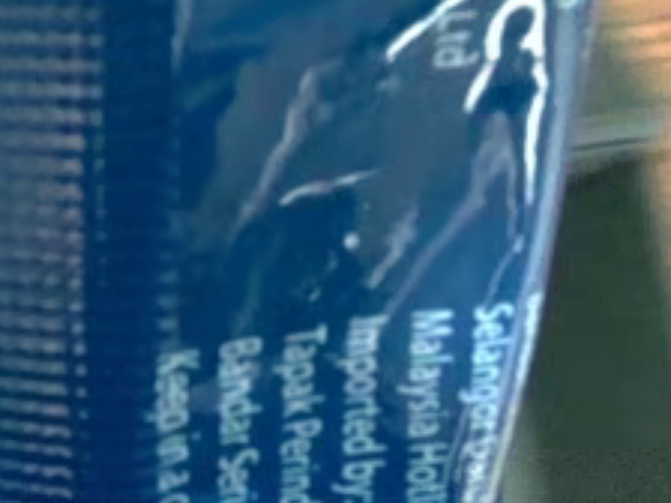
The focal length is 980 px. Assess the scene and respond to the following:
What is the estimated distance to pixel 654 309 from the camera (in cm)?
21.8

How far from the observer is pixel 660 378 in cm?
21.9

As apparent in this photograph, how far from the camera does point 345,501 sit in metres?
0.06

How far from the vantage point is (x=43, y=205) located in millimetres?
51

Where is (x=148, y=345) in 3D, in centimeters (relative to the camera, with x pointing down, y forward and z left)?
(0.5, 5.3, 1.0)

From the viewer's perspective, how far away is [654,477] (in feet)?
0.74

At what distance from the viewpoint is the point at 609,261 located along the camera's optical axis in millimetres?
228

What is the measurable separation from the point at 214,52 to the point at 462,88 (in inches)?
0.56

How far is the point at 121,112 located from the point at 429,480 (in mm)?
28

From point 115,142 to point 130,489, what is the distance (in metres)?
0.02

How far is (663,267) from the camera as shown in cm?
21.4

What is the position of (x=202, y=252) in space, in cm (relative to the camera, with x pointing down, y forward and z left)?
(0.0, 5.3, 0.7)

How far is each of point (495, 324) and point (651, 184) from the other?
16.5 cm

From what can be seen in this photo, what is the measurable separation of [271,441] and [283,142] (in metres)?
0.02

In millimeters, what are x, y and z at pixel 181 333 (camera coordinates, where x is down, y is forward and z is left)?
(5, 54, 9)

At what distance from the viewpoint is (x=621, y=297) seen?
0.23 m

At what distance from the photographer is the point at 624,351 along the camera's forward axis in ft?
0.75
